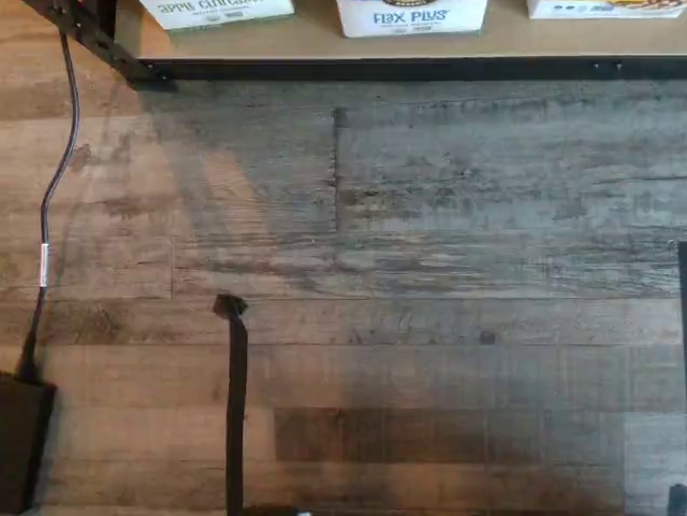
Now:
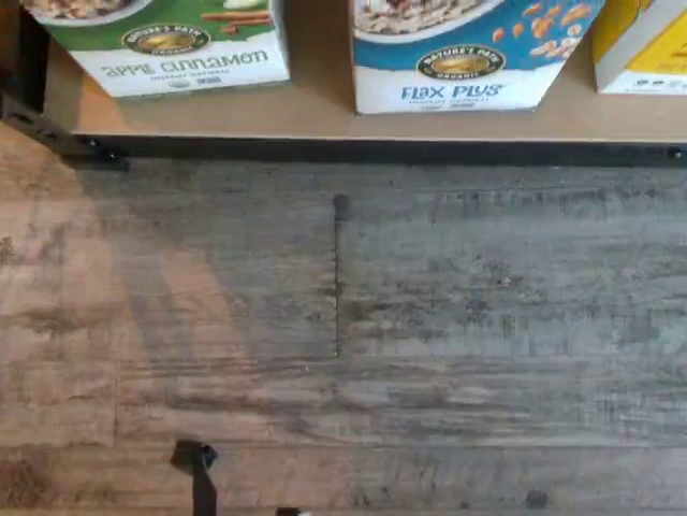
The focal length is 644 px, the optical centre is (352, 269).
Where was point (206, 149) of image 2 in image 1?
[234, 71]
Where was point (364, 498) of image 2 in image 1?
[357, 337]
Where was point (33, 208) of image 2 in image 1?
[106, 121]
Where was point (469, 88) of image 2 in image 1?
[422, 13]
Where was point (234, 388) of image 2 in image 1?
[259, 256]
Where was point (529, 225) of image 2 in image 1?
[486, 128]
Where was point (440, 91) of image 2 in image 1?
[401, 17]
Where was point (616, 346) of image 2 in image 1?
[553, 221]
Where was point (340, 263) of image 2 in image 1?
[338, 161]
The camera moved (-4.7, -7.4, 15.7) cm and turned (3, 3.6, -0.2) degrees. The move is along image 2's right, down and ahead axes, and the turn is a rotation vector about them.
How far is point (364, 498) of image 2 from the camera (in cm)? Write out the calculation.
In image 1: (357, 337)
Lens distortion: small
Without the rotation = (357, 337) rotated by (-3, -3.6, 0.2) degrees = (316, 371)
Disparity in y = 371 - 498 = -127 px
Pixels from centre = 371 - 269 = 102 px
Depth = (focal length * move down - pixels from centre * move ahead) / disparity = (644 * (-7.4) - 102 * 15.7) / (-127) = (-4765.6 - 1601.4) / (-127) = -6367 / (-127) = 50.1 cm
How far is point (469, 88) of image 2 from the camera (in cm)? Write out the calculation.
In image 1: (422, 13)
Lens distortion: small
Without the rotation = (422, 13) rotated by (-3, -3.6, 0.2) degrees = (381, 53)
Disparity in x = 381 - 469 = -88 px
Pixels from centre = 381 - 352 = 29 px
Depth = (focal length * move right - pixels from centre * move ahead) / disparity = (644 * (-4.7) - 29 * 15.7) / (-88) = (-3026.8 - 455.3) / (-88) = -3482.1 / (-88) = 39.6 cm
